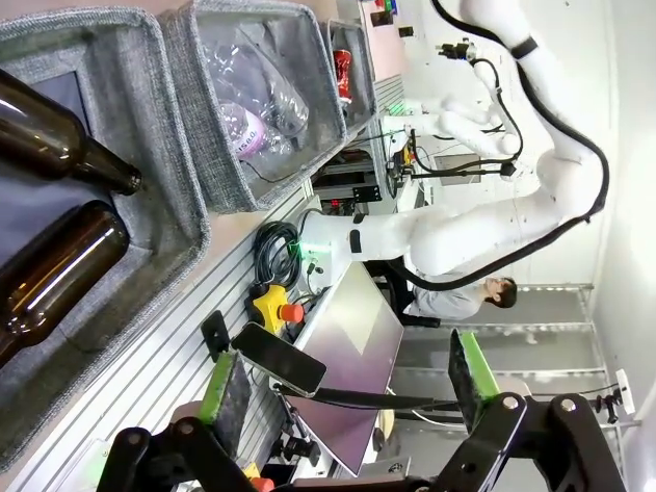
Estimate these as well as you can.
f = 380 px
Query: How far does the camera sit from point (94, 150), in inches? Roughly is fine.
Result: Approximately 9 in.
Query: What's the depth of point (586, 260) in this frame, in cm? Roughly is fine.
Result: The depth is 325 cm.
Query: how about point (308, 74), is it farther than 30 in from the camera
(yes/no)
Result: No
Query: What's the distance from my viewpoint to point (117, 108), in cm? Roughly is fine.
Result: That's 28 cm.
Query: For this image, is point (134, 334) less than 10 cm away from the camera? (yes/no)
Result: No
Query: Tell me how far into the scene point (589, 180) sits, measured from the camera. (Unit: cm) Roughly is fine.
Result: About 59 cm.
